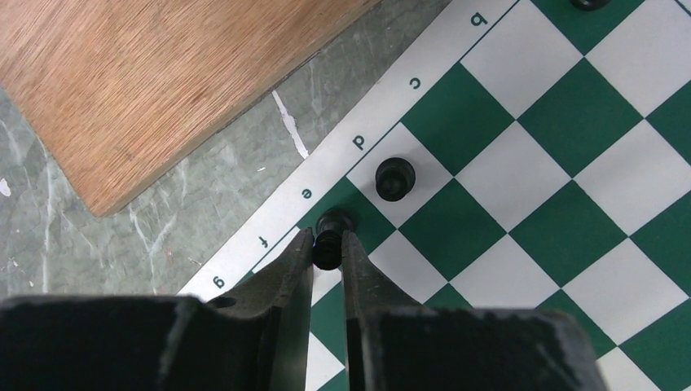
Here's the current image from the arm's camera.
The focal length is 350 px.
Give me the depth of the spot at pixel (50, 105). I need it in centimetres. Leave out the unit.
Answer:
18
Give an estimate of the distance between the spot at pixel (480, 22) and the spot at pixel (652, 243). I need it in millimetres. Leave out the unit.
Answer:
126
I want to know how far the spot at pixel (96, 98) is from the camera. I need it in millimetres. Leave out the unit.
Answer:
178
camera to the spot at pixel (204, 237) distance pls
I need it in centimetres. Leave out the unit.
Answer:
19
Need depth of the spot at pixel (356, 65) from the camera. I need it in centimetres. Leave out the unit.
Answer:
17
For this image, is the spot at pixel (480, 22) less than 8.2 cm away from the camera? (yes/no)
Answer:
no
